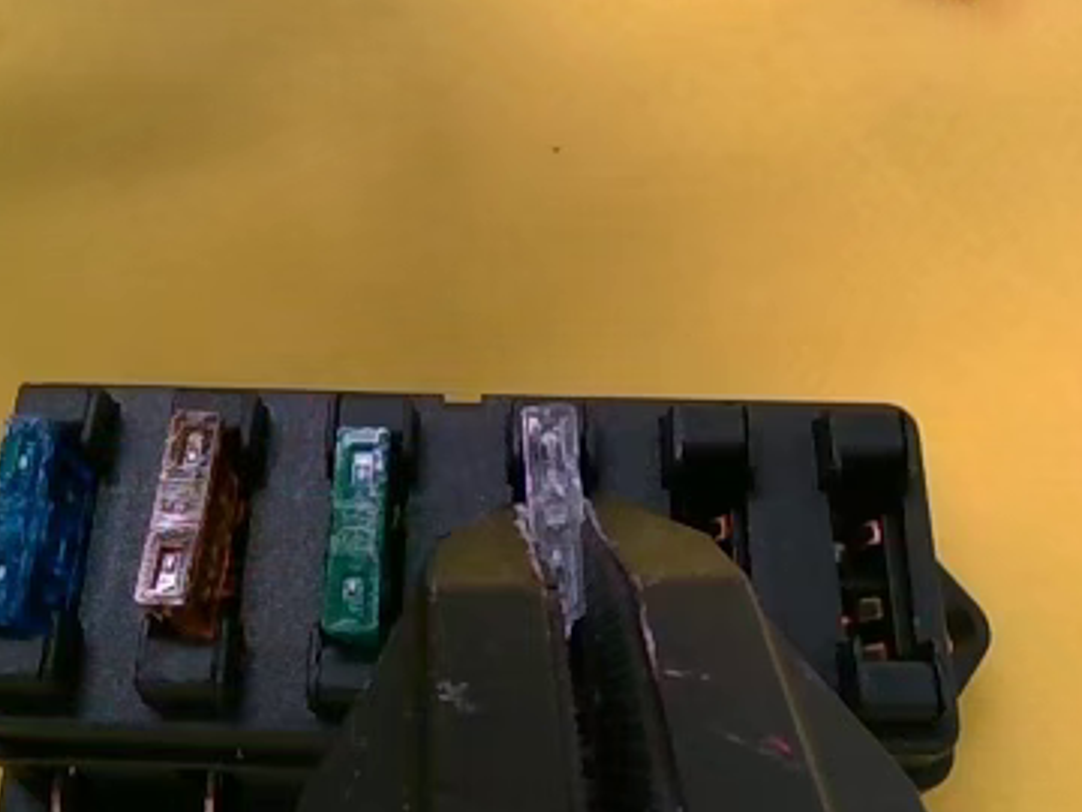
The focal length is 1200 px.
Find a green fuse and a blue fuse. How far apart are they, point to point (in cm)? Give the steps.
Green fuse: pixel (362, 470), depth ≈ 11.7 cm
Blue fuse: pixel (25, 575), depth ≈ 11.3 cm
Offset in the image plane ≈ 3.3 cm
Depth offset = 11.7 - 11.3 = 0.4 cm
Distance = √(offset in the image plane² + depth offset²) = √(3.3² + 0.4²) = 3.3 cm
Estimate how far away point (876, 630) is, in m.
0.119
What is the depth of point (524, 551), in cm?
8.9
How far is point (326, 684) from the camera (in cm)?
11.0
